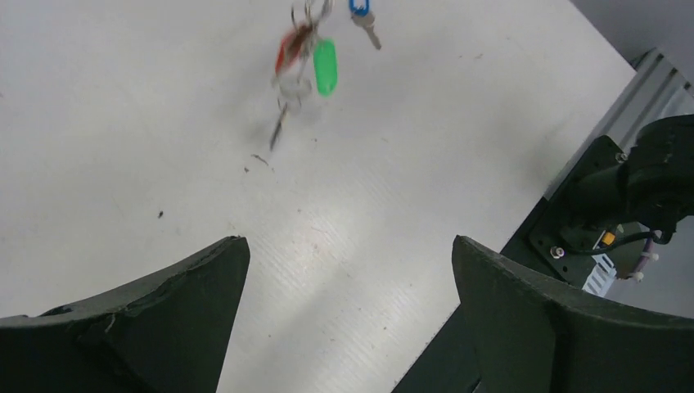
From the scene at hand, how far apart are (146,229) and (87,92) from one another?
0.446 ft

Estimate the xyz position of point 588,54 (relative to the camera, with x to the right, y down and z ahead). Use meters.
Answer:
(0.324, -0.199, 0.482)

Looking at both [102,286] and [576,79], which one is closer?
[102,286]

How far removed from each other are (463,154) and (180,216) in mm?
290

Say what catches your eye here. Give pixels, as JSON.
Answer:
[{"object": "green tag", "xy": [326, 66]}]

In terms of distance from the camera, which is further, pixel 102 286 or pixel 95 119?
pixel 95 119

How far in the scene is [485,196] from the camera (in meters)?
0.38

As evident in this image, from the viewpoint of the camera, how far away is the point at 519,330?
0.09 m

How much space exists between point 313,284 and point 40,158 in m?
0.25

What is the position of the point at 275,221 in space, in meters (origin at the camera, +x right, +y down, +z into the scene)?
(-0.069, 0.020, 0.323)

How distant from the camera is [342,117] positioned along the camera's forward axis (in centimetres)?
36.6

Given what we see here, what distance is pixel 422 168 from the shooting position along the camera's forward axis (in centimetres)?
37.3

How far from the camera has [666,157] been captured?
0.981ft

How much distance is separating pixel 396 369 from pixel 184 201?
0.783 feet

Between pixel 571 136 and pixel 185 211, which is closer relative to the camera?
pixel 185 211

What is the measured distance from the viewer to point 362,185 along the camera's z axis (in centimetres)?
35.2

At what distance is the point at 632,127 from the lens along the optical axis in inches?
18.29

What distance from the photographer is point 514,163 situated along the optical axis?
15.91 inches
